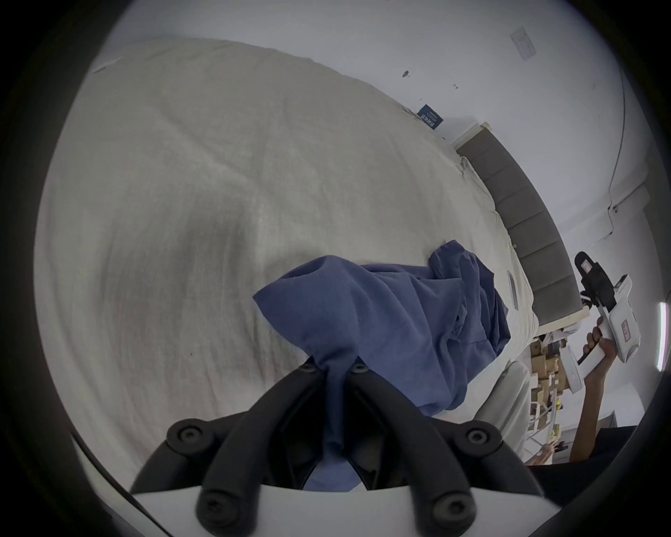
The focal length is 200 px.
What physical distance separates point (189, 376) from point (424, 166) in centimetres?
55.8

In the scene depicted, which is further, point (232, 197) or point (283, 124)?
point (283, 124)

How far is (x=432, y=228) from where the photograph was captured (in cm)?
30.9

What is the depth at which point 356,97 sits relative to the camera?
1.401 feet

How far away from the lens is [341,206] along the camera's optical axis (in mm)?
204

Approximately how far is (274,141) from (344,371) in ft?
0.748

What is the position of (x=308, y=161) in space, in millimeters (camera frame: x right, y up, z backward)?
(-31, 122, -202)

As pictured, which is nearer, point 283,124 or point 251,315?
point 251,315

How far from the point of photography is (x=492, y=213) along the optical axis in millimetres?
722

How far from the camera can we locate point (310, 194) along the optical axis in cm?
18.5

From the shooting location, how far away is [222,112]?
0.160 meters

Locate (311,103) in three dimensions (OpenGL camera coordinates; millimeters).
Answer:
(-44, 290, -267)

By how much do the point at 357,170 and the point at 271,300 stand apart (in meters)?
0.213

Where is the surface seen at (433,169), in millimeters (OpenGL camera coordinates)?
(267, 273, -458)

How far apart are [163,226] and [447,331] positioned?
26.9 centimetres

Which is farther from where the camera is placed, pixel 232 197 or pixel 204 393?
pixel 232 197

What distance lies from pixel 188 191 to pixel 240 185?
0.045m

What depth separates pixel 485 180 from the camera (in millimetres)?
812

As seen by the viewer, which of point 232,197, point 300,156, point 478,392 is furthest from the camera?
point 478,392

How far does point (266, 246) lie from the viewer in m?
0.144

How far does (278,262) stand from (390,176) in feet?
0.807

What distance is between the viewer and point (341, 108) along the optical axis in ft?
1.055

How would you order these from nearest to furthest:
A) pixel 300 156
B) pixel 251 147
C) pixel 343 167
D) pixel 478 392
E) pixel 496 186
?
1. pixel 251 147
2. pixel 300 156
3. pixel 343 167
4. pixel 478 392
5. pixel 496 186
